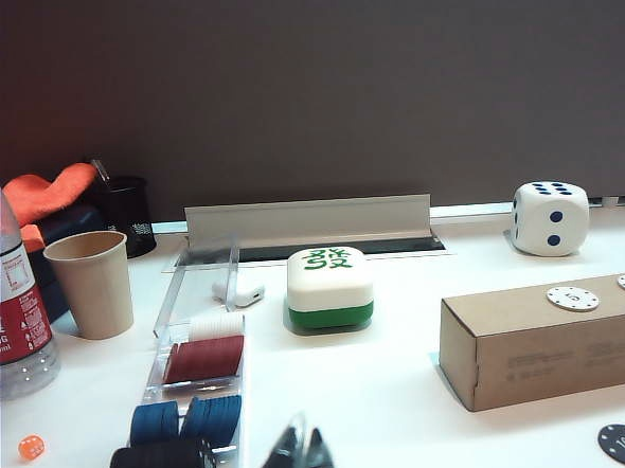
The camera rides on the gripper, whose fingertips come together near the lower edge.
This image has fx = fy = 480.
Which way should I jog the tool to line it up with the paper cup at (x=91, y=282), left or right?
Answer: Left
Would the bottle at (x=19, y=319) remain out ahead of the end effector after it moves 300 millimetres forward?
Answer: No
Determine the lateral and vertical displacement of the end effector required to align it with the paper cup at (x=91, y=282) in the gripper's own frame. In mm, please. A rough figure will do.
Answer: Left by 240 millimetres, then down by 168 millimetres
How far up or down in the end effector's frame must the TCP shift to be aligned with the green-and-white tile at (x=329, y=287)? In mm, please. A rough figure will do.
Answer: Down by 173 millimetres
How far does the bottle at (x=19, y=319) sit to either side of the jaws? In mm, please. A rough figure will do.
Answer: Left by 259 millimetres
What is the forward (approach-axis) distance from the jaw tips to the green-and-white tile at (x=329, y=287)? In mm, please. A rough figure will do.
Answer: 327 millimetres
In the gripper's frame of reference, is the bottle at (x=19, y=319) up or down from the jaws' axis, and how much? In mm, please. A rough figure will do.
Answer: Down by 156 millimetres
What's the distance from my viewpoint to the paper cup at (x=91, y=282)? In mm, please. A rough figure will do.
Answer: 464 millimetres
